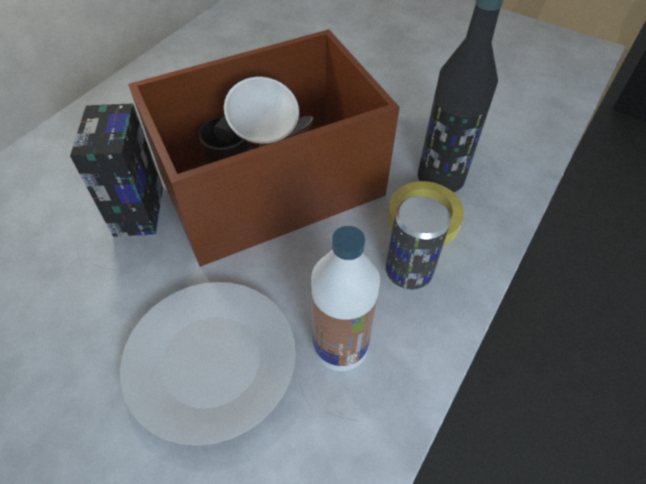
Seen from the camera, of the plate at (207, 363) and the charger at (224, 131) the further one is the charger.
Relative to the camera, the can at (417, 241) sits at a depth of 60.1 cm.
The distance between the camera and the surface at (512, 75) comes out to 97.7 cm.
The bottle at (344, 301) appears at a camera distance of 49.4 cm.
